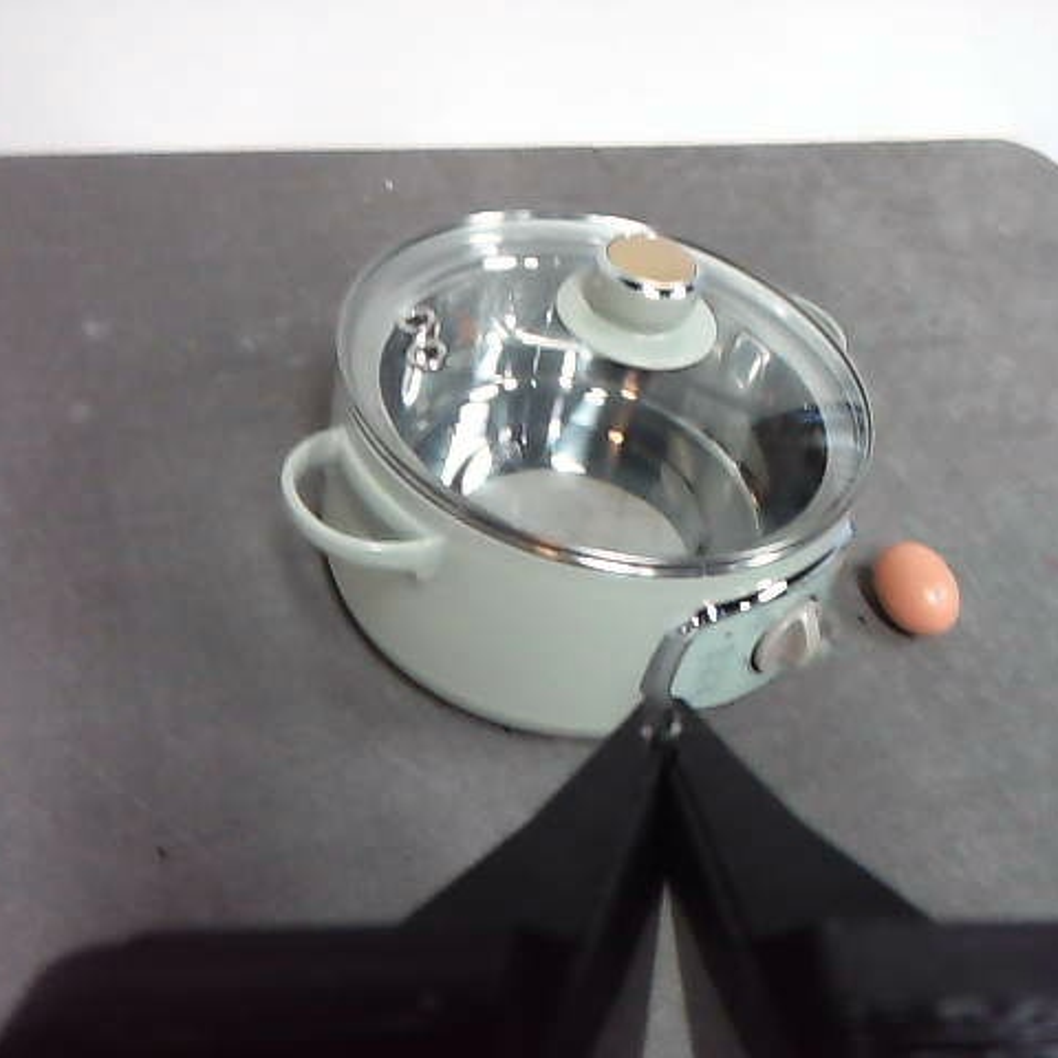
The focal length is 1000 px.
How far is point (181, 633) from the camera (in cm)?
45.5
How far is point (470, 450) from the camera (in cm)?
52.3
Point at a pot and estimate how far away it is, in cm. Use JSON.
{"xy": [536, 596], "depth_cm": 37.0}
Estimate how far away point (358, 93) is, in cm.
75.7
